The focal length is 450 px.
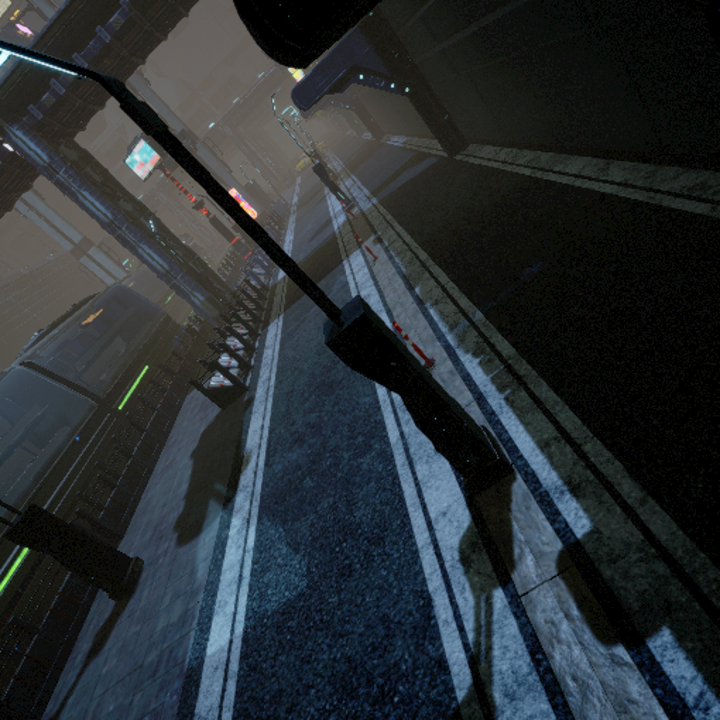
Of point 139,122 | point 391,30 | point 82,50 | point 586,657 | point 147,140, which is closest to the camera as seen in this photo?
point 139,122

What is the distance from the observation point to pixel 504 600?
4154mm

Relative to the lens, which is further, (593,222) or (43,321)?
(43,321)

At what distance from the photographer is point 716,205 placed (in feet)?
18.0

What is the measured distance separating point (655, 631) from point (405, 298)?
24.0 feet

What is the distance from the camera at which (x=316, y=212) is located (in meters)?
27.0

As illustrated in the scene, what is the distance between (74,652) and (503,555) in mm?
9116

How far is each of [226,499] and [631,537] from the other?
7.33 m

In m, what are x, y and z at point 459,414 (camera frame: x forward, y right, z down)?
(4.69, 1.03, 0.55)

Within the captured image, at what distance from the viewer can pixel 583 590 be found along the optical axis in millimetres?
3730

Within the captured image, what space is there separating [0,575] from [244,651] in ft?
25.8

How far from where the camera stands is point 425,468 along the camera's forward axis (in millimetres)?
5904

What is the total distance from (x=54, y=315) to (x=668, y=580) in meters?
61.5

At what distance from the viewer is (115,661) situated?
7.84 metres

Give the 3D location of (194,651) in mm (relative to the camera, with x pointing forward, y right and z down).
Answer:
(6601, -2322, 4066)

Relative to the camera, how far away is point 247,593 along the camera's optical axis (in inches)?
262

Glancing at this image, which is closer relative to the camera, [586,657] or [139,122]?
[139,122]

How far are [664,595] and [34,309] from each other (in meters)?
60.3

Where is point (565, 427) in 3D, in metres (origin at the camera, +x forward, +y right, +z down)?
(4.88, 2.20, 0.70)

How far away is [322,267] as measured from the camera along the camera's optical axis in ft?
54.8

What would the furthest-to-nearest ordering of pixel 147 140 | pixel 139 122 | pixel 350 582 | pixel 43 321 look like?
pixel 43 321, pixel 147 140, pixel 350 582, pixel 139 122

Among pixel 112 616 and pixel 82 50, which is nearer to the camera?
pixel 112 616

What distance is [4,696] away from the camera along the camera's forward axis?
26.3 feet
